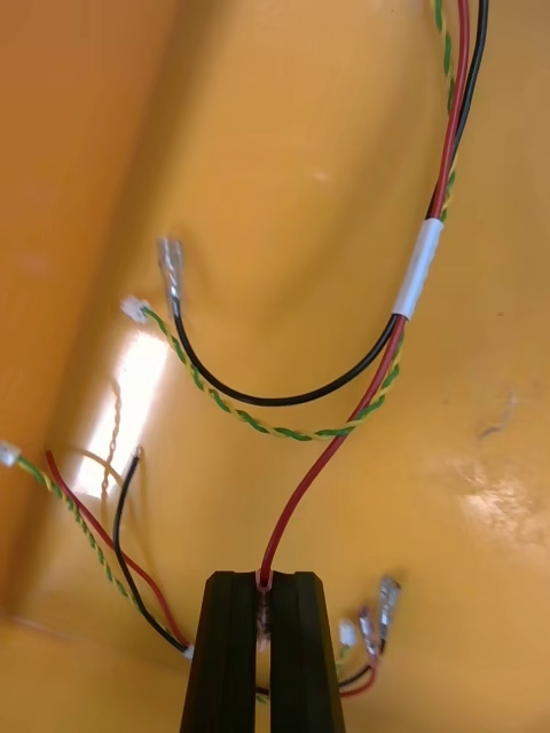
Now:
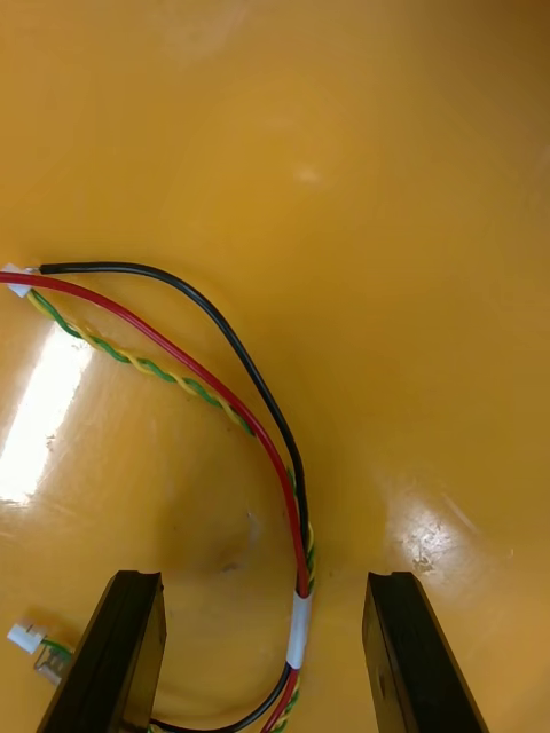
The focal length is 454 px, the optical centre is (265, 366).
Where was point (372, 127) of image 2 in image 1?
out of view
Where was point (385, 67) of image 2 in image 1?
out of view
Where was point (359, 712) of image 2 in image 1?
out of view
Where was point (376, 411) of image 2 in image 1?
out of view
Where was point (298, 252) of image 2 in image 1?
out of view
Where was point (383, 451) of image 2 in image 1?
out of view
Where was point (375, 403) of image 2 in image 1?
out of view
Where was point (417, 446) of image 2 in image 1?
out of view
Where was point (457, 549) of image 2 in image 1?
out of view
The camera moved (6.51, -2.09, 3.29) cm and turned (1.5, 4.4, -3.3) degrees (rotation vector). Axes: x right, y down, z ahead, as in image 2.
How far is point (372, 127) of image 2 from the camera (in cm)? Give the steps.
Match in image 1: out of view, so can't triangulate
Depth by eye ~ 7.9 cm
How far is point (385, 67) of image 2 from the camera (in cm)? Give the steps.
Match in image 1: out of view, so can't triangulate
Depth by eye ~ 7.6 cm
